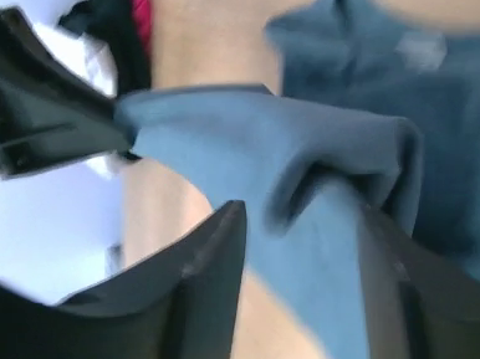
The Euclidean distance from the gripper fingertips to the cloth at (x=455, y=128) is 12.6 centimeters.
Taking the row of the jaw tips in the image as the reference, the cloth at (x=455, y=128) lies above it.
